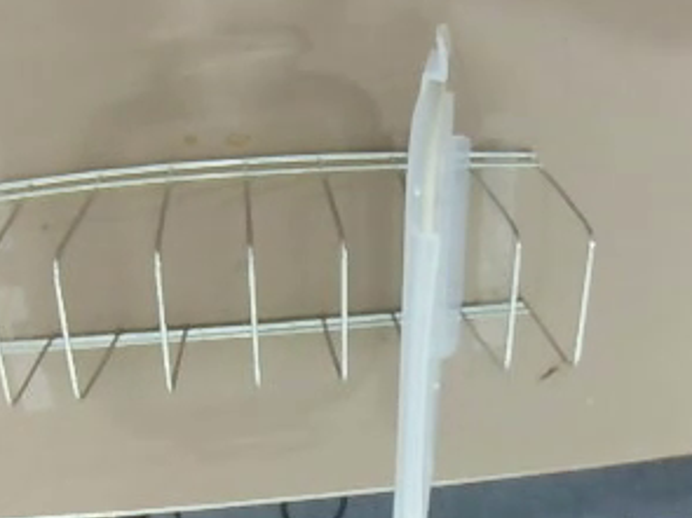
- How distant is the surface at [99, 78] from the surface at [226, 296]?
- 13.3 centimetres.
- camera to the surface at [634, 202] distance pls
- 45.2 centimetres.
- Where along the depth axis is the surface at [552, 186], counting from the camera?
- 44.6 centimetres.
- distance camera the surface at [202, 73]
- 41.4 centimetres.
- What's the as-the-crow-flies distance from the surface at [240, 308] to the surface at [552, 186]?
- 17.9 centimetres.
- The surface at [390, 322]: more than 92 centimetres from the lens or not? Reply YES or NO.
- NO.
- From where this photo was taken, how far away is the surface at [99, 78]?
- 41.0 centimetres.
